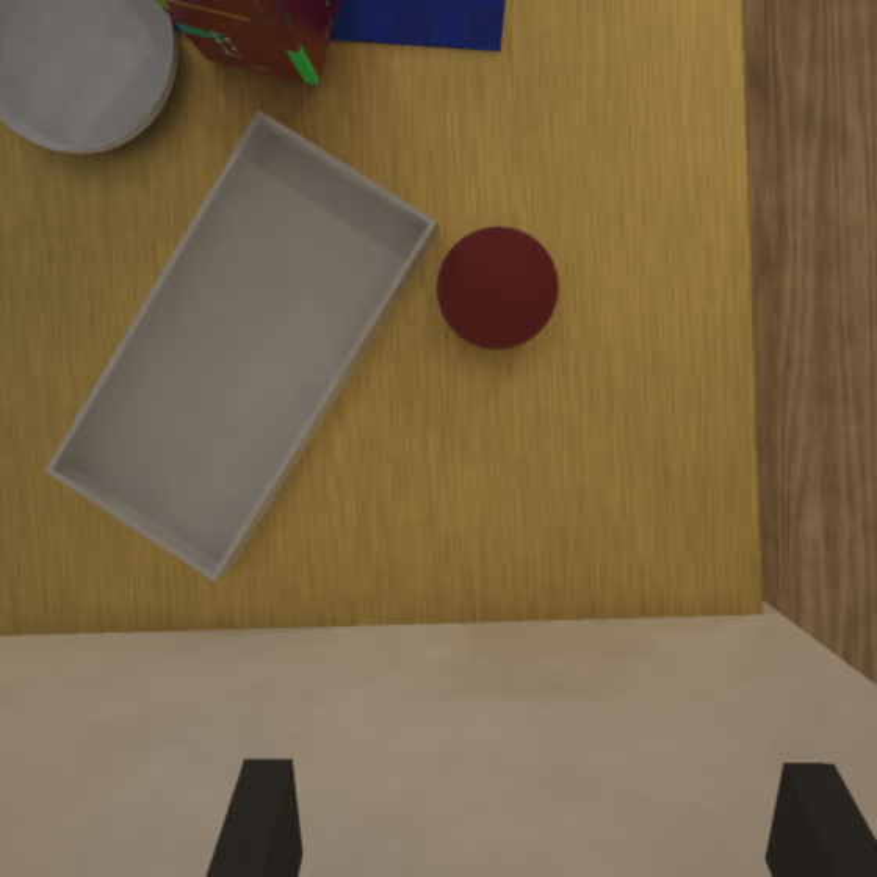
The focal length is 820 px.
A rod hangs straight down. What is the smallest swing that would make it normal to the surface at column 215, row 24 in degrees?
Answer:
90
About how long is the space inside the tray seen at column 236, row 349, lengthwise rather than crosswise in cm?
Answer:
23.7
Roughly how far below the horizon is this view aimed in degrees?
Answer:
85
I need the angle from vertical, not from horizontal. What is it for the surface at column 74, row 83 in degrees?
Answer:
90
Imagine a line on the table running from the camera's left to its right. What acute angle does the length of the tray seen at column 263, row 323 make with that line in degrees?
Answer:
58
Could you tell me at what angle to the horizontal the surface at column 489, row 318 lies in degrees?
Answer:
36
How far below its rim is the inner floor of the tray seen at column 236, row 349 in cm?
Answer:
2.0
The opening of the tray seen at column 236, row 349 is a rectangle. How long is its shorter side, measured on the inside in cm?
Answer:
11.3
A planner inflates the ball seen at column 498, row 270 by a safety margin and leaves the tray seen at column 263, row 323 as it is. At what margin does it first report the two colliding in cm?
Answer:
1.7
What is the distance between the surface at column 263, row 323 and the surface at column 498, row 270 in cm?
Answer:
15.4
